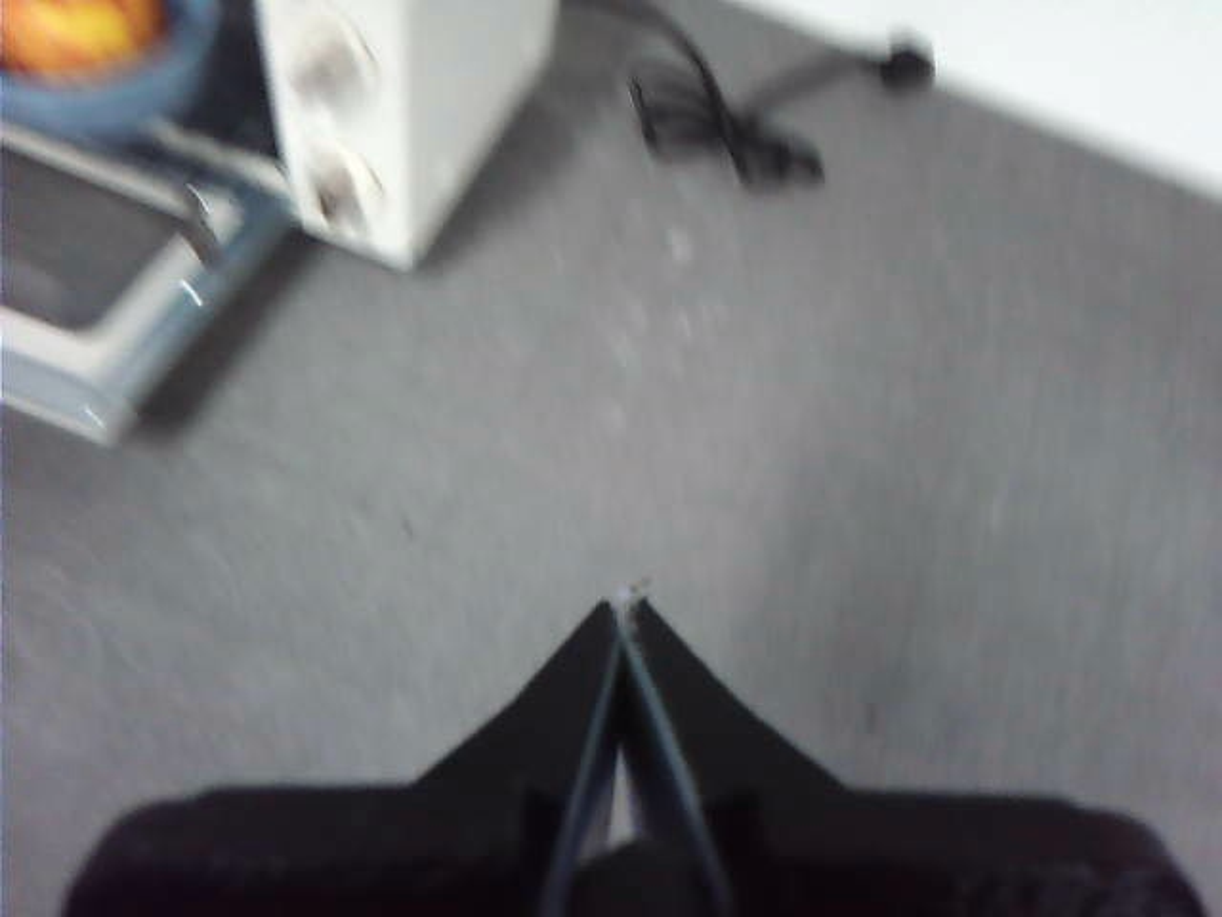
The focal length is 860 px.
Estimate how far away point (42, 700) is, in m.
0.358
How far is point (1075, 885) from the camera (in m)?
0.053
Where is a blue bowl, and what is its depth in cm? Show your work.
Pixel: (107, 109)
Edge pixels: (25, 124), (214, 40)
Size in the image = √((214 - 25)² + (124 - 40)²) = 207 px
Real size ≈ 8.6 cm
Depth = focal length · real size / size in the image = 860 · 8.6 / 207 = 35.7 cm
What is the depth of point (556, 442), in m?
0.462
